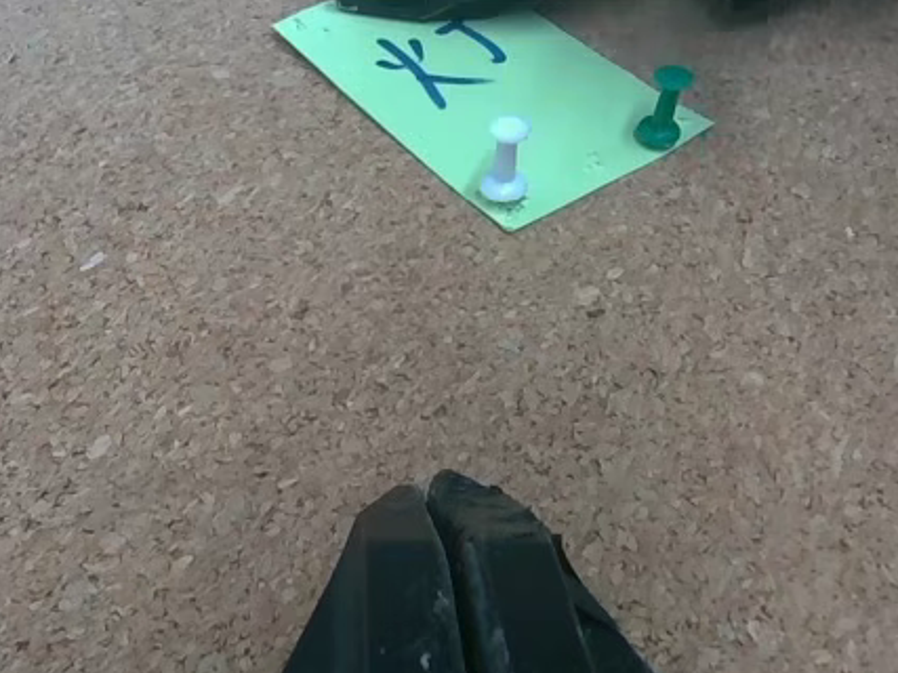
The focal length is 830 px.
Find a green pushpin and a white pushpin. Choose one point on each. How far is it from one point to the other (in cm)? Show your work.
Green pushpin: pixel (655, 131), depth ≈ 14.9 cm
White pushpin: pixel (505, 184), depth ≈ 14.0 cm
Gap across the image ≈ 3.1 cm
Depth gap = 14.9 - 14.0 = 0.9 cm
Distance = √(gap across the image² + depth gap²) = √(3.1² + 0.9²) = 3.2 cm
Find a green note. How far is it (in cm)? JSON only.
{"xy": [436, 78], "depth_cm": 16.1}
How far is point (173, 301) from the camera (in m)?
0.129
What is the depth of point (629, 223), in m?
0.139
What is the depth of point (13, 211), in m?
0.140
